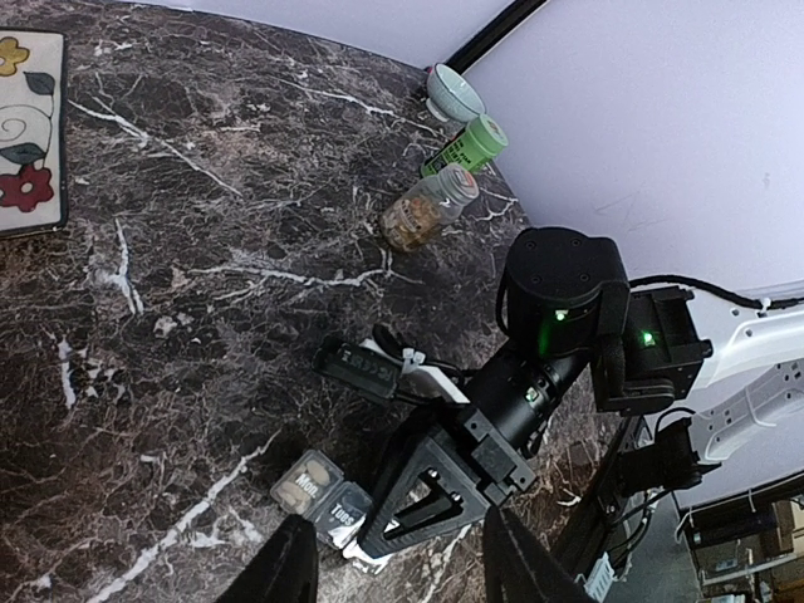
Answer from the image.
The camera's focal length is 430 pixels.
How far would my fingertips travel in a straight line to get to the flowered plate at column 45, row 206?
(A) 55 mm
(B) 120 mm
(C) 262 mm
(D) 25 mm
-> C
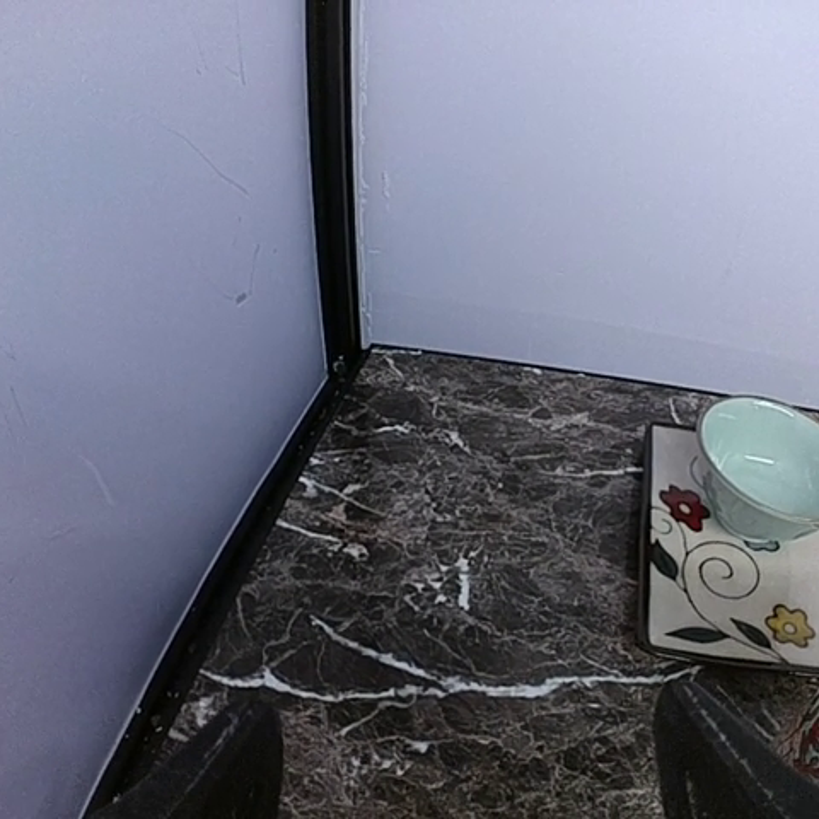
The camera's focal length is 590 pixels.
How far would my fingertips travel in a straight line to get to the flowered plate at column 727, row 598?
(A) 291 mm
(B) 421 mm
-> A
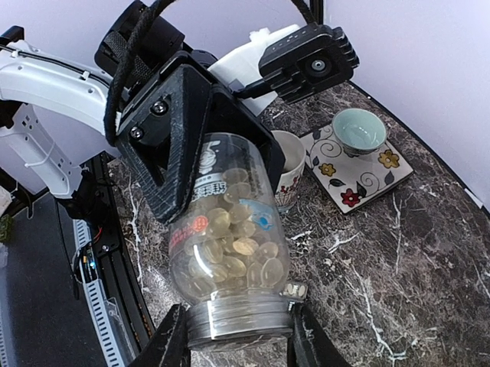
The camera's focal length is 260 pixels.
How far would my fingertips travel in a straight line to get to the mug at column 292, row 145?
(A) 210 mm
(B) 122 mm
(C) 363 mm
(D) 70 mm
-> C
